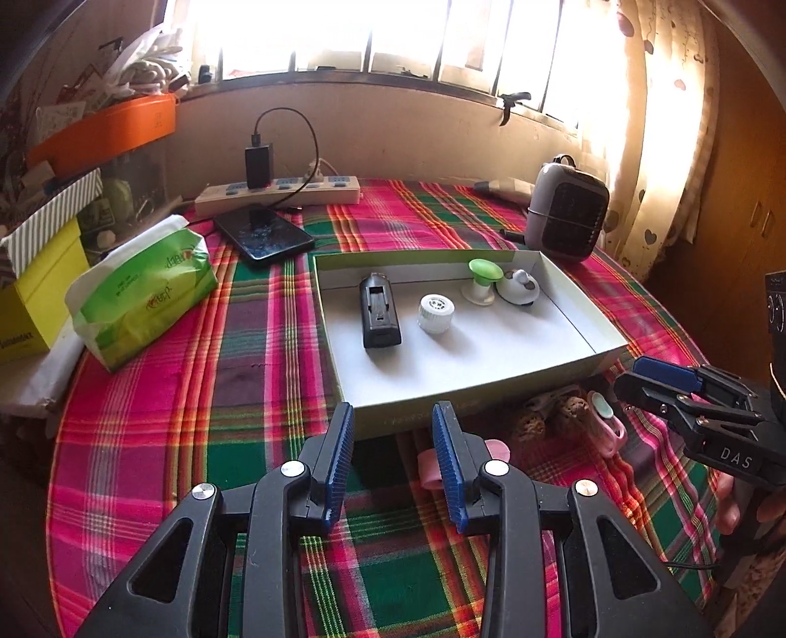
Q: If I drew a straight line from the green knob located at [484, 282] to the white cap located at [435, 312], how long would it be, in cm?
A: 6.9 centimeters
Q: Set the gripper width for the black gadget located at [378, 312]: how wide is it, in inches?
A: 1.0 inches
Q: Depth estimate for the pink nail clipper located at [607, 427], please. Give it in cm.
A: 16.2 centimeters
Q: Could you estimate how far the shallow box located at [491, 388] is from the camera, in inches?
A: 6.4 inches
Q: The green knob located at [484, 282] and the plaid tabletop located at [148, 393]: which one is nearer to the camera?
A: the plaid tabletop
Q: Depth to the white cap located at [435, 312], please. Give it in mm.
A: 224 millimeters
